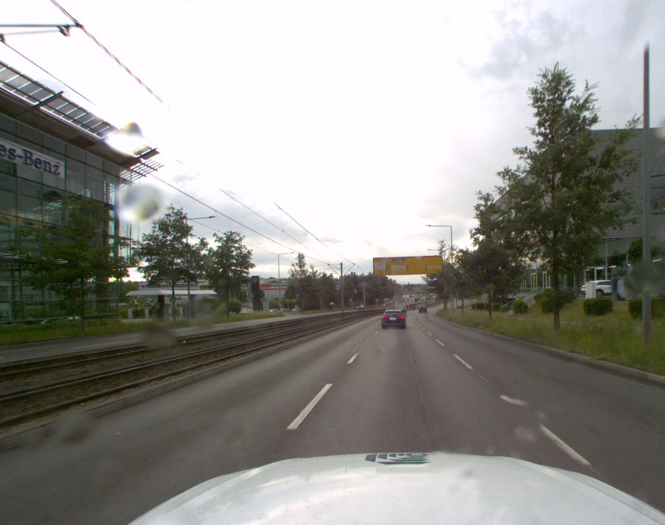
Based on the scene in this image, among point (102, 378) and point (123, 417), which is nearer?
point (123, 417)

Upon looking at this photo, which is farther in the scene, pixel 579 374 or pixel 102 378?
pixel 102 378

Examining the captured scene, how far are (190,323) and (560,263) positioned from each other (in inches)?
1478

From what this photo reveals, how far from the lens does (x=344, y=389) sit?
7.09 metres

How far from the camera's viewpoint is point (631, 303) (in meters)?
19.3

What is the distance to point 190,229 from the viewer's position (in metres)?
42.5

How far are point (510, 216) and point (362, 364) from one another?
30.8 ft

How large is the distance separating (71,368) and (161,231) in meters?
30.5

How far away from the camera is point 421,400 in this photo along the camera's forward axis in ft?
19.9

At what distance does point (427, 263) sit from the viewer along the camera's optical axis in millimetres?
54663

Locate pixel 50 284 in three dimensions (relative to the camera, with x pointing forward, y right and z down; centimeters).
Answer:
(2818, -1786, 162)

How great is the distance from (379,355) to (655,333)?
314 inches

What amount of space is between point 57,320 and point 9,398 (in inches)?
1346

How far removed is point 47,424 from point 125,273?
87.9 ft

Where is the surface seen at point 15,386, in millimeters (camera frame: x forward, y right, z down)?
(9218, -6692, 2699)

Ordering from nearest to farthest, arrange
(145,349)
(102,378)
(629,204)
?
1. (102,378)
2. (629,204)
3. (145,349)

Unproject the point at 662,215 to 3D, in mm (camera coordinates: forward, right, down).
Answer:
(40594, 38597, -5626)

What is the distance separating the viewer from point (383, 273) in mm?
56050

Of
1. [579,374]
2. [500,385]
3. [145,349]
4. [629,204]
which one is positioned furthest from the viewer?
[145,349]

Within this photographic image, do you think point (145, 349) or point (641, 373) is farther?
point (145, 349)

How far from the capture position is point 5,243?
93.8 feet

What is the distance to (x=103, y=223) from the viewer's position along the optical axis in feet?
99.9

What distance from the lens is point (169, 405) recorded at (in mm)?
6452
